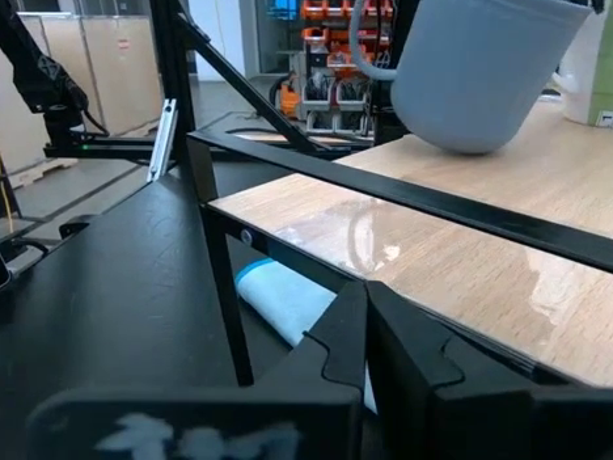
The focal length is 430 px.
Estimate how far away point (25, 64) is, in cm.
67.0
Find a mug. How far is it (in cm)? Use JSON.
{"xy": [490, 36], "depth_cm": 21.3}
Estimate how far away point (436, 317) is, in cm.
12.5
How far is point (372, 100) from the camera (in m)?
0.673
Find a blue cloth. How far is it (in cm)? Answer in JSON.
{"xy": [283, 295], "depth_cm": 35.0}
